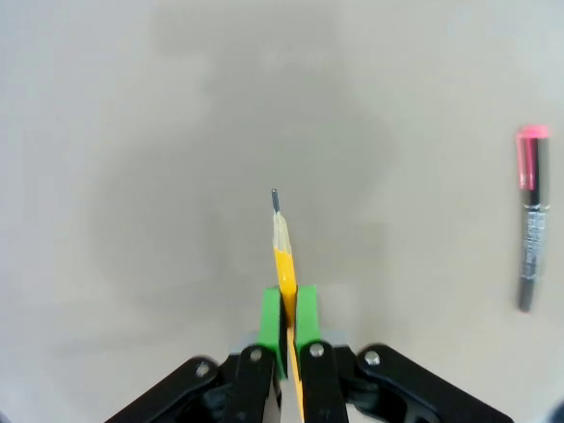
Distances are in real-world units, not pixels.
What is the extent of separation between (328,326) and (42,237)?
0.173m

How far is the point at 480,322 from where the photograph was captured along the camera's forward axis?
0.208 meters

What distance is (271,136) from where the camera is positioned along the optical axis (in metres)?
0.156

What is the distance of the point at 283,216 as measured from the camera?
0.555 feet

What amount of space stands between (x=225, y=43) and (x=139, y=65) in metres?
0.040

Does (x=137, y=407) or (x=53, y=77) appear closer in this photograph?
(x=137, y=407)

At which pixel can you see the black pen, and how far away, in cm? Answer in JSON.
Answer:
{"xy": [529, 217], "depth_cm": 17.7}

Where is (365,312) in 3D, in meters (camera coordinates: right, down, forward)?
(0.049, 0.059, 0.195)

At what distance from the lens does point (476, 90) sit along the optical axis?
151 mm

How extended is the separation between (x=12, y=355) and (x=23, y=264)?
95mm

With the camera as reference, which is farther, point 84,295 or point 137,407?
point 84,295

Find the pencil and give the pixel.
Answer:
[283,265]

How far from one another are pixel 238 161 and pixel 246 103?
0.088 feet

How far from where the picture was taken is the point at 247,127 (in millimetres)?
154

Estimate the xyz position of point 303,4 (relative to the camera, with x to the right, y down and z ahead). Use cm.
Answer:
(0.9, -9.0, 13.4)

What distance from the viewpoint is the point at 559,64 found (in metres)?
0.145

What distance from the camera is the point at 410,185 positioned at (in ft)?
0.552

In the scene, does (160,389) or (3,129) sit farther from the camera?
(3,129)

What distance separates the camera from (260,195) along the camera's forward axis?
0.165 meters
